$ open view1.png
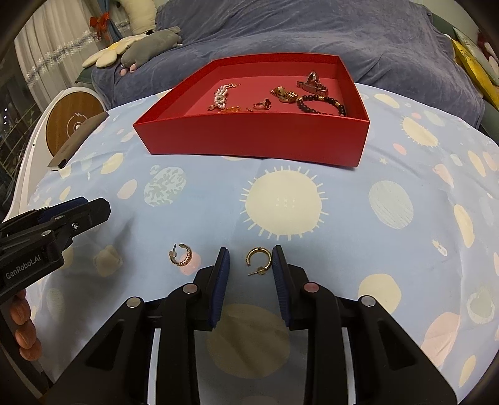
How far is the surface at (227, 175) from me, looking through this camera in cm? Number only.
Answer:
17.4
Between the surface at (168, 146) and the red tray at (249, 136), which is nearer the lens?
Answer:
red tray at (249, 136)
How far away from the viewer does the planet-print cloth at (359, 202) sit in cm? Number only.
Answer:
13.7
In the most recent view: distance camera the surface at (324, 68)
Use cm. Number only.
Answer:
25.9
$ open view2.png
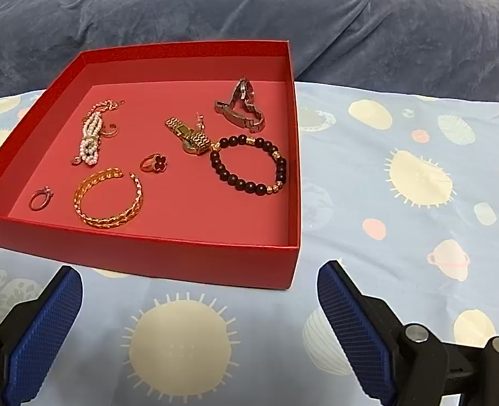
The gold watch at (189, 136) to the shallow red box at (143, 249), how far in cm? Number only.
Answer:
13.5
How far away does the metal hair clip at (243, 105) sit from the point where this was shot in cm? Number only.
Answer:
32.0
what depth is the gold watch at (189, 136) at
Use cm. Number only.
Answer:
28.5
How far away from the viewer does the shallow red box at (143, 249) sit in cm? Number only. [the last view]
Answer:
18.0
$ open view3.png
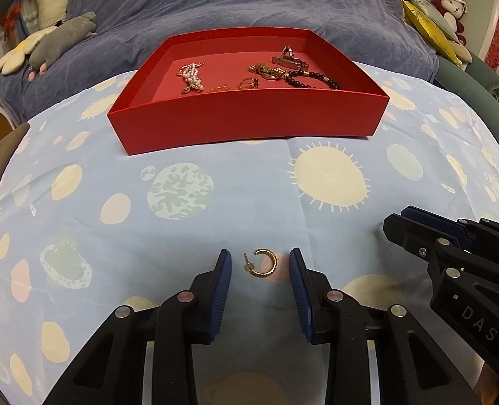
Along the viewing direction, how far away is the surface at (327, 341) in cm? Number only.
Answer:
6.4
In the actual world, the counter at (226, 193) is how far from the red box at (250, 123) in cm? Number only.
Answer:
6.0
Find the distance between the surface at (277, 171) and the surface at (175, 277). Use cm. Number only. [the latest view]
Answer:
10.5
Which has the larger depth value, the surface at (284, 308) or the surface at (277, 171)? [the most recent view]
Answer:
surface at (277, 171)
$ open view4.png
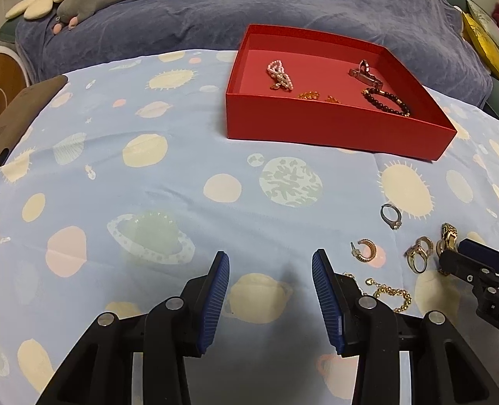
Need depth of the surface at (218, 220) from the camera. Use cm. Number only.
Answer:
17.0
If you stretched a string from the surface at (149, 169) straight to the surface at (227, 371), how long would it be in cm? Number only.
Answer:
16.5
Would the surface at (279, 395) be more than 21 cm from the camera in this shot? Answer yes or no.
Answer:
No
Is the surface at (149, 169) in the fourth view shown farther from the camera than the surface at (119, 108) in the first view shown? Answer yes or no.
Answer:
No
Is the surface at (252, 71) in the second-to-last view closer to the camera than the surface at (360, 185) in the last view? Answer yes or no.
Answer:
No
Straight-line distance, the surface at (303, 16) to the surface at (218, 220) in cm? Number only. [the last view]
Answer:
76.8
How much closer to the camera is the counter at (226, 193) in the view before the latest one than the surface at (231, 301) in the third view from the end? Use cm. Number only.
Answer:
5.1
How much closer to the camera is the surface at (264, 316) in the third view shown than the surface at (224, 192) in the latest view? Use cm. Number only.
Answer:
7.6
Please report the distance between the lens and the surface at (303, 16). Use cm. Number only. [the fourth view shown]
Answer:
59.3
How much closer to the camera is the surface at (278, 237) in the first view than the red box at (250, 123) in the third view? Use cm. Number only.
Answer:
3.1
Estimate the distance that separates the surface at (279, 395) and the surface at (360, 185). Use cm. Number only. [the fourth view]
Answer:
17.6
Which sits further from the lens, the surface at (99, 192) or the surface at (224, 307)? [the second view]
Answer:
surface at (99, 192)
